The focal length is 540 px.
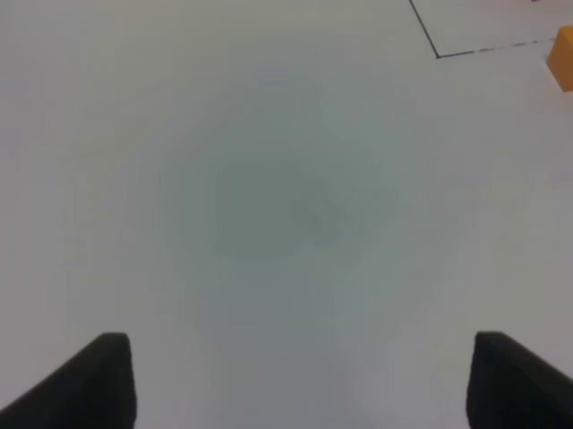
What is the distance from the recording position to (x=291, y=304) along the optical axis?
383 mm

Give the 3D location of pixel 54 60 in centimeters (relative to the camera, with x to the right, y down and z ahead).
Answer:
(-23.2, -15.2, 55.1)

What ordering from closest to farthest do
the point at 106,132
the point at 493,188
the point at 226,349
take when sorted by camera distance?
the point at 226,349, the point at 493,188, the point at 106,132

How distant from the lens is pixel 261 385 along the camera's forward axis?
35.1cm

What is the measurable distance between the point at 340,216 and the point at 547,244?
15.0 centimetres

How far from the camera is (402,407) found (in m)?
0.338

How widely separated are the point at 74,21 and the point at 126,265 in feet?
1.052

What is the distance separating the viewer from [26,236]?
1.412 ft

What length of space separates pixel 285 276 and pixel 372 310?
6.7cm

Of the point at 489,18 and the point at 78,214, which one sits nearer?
the point at 78,214

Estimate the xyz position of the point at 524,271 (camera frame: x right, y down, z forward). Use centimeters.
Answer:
(16.8, 4.2, 38.6)

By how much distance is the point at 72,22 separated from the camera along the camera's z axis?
585 millimetres

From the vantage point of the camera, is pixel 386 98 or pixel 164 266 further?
pixel 386 98

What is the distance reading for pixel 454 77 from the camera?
0.503m

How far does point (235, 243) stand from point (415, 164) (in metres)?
0.161

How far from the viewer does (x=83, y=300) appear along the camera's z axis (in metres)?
0.394

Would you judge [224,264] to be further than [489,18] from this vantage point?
No

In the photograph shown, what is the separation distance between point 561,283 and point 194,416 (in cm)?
26.2

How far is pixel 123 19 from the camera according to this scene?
583 mm

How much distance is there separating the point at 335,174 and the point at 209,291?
14.1 centimetres

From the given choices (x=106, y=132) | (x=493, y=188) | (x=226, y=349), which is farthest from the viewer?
(x=106, y=132)

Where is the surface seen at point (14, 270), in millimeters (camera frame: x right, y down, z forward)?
(-204, 44, 413)

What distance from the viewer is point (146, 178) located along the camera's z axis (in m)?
0.456
